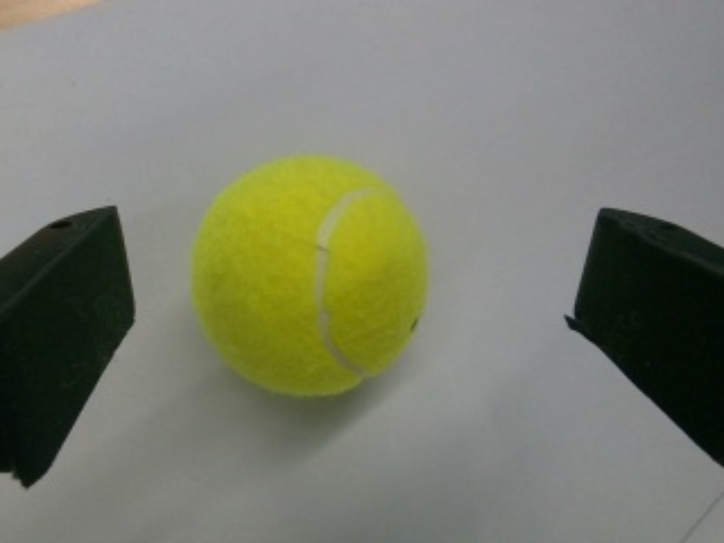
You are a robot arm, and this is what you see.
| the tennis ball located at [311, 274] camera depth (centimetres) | 10.9 |
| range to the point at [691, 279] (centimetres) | 7.4 |
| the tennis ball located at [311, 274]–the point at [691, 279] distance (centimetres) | 6.8 |
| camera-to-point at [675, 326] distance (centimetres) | 7.7 |
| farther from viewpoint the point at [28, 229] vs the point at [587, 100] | point at [587, 100] |
